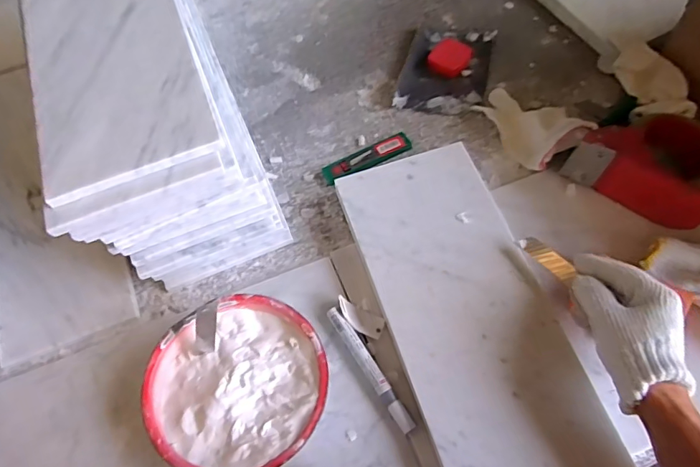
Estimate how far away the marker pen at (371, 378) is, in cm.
45.6
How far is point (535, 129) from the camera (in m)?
0.540
